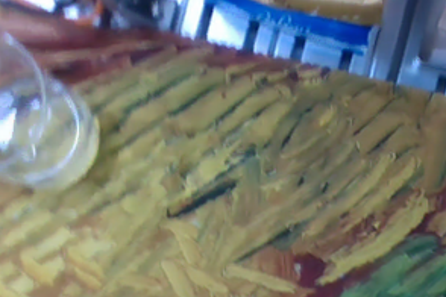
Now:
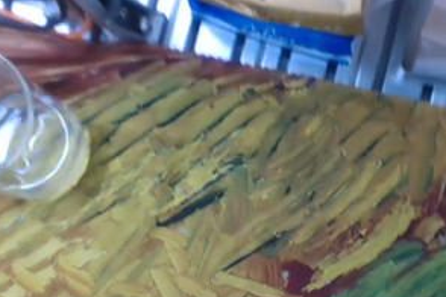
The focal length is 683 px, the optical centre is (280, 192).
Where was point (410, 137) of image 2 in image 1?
[424, 129]
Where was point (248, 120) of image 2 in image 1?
[260, 110]
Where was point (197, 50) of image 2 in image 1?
[210, 38]
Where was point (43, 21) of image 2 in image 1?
[51, 5]
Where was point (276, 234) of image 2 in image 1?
[289, 226]
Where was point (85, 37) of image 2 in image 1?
[95, 22]
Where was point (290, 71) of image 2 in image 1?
[304, 61]
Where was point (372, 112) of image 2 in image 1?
[386, 104]
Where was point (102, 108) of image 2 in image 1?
[112, 95]
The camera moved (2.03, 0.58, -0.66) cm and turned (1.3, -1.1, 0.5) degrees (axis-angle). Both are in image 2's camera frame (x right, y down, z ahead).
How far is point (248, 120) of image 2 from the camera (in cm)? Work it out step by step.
Same point in image 1: (260, 110)
Lens distortion: small
Corrected for the turn = (260, 110) rotated by (-1.3, 1.1, -0.5) degrees = (273, 126)
Shift in x = 273 - 248 = 25 px
Pixels from centre = 273 - 280 = -7 px
Depth = (focal length · move right - pixels from centre · move ahead) / shift = (683 · 2.03 - (-7) · (-0.66)) / 25 = (1386.49 - 4.62) / 25 = 1381.87 / 25 = 55.3 cm
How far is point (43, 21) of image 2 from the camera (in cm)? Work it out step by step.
Same point in image 1: (51, 5)
Lens distortion: small
Corrected for the turn = (51, 5) rotated by (-1.3, 1.1, -0.5) degrees = (65, 25)
Shift in x = 65 - 43 = 22 px
Pixels from centre = 65 - 280 = -215 px
Depth = (focal length · move right - pixels from centre · move ahead) / shift = (683 · 2.03 - (-215) · (-0.66)) / 22 = (1386.49 - 141.9) / 22 = 1244.59 / 22 = 56.6 cm
